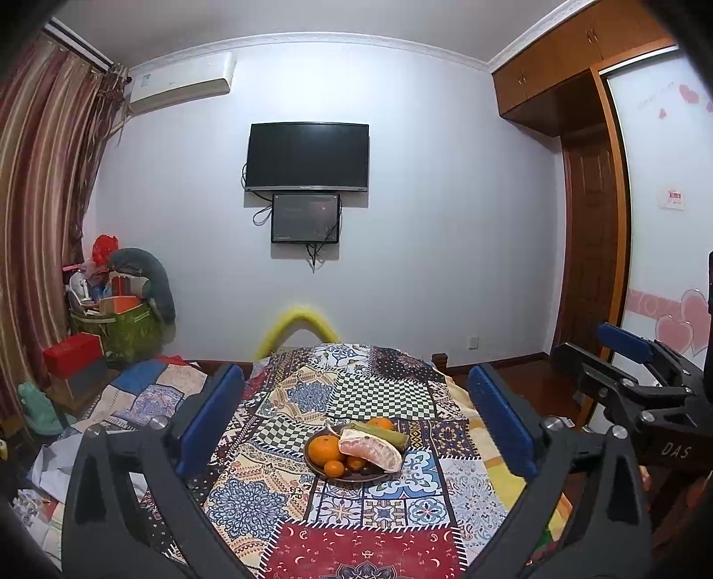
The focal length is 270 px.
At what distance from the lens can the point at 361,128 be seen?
57.14 inches

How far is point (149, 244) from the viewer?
1.420m

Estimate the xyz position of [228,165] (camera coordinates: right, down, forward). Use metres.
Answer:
(-0.789, -0.747, 1.436)

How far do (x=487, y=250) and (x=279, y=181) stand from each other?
56.86 inches

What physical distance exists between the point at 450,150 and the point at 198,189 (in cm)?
166.3

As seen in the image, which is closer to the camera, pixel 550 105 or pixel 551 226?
pixel 550 105

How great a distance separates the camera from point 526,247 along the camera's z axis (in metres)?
1.822

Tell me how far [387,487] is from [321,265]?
1.372m

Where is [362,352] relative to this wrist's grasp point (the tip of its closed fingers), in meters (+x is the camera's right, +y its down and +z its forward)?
(0.017, 0.183, 0.762)

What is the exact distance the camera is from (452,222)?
1.699m

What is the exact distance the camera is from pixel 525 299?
1903mm

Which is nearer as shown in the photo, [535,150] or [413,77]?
[413,77]

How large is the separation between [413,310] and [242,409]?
1378 millimetres

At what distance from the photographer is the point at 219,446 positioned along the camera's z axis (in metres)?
0.423

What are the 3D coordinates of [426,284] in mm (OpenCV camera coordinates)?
(454, -16, 1748)

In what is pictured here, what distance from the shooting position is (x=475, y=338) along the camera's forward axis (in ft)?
6.203

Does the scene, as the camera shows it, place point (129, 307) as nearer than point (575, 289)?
Yes

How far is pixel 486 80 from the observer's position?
5.066 feet

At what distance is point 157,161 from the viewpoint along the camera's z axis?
1339mm

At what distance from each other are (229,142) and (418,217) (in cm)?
130.0

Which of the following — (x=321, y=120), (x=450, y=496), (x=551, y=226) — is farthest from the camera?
(x=551, y=226)

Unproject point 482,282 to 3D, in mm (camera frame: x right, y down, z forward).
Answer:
(893, -36, 1810)

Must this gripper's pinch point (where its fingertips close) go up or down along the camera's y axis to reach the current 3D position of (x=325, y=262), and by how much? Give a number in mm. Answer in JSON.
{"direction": "up", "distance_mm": 183}

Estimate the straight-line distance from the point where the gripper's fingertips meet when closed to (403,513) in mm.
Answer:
361

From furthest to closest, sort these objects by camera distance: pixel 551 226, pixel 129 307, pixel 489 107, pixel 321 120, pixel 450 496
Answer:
pixel 551 226, pixel 489 107, pixel 321 120, pixel 129 307, pixel 450 496

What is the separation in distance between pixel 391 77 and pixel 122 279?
2.180 metres

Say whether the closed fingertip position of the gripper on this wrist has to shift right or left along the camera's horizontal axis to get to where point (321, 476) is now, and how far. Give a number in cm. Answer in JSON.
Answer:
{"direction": "left", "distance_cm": 6.2}
